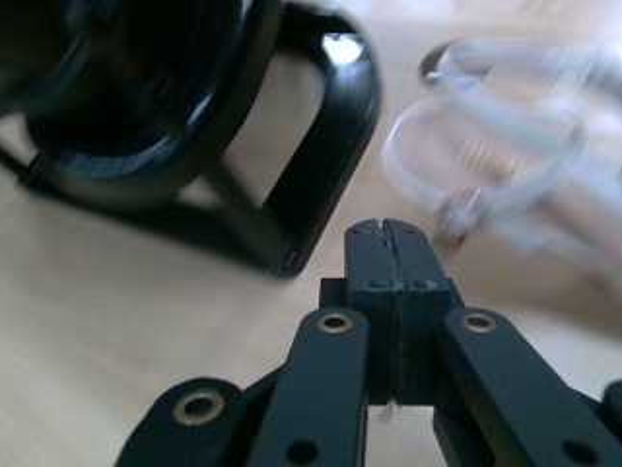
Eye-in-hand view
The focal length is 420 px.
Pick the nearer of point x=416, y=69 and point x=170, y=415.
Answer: point x=170, y=415
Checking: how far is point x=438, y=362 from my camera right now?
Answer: 3.0 in
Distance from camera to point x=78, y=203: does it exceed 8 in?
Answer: yes
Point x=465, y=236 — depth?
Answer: 8.5 in
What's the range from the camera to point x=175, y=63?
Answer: 6.4 in
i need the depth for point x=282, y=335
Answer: 8.7 in
